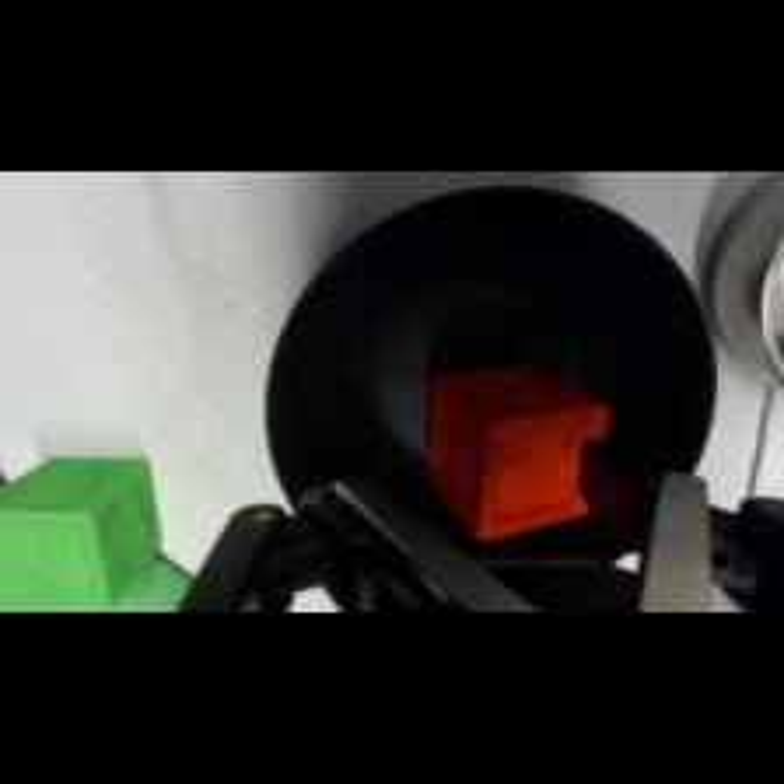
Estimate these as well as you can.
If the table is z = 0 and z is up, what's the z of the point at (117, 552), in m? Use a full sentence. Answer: Measured up from the table, the point at (117, 552) is at 0.037 m.
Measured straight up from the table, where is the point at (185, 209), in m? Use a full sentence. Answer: Relative to the table, the height of the point at (185, 209) is 0.000 m.
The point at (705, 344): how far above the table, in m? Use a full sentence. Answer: Relative to the table, the height of the point at (705, 344) is 0.058 m.
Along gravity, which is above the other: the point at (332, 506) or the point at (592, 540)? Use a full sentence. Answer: The one that's higher is the point at (332, 506).
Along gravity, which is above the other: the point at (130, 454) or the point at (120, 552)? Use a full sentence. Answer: Of the point at (130, 454) and the point at (120, 552), the point at (120, 552) is higher.
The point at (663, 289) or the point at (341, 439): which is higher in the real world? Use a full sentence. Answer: The one that's higher is the point at (663, 289).
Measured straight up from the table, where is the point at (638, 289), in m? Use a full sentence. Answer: Measured up from the table, the point at (638, 289) is at 0.039 m.
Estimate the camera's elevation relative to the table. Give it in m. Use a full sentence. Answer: The camera is 0.221 m above the table.
